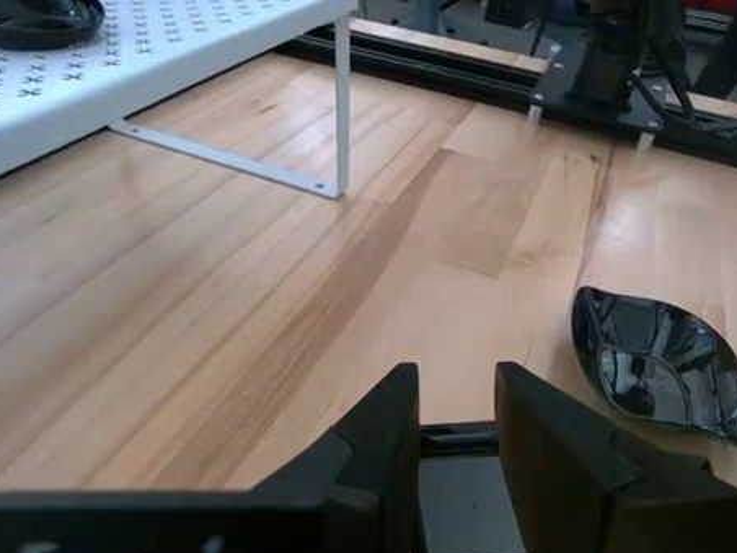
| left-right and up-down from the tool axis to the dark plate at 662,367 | 11.0 cm to the right, 6.2 cm down |
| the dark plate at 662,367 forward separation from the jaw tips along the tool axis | 13.1 cm |
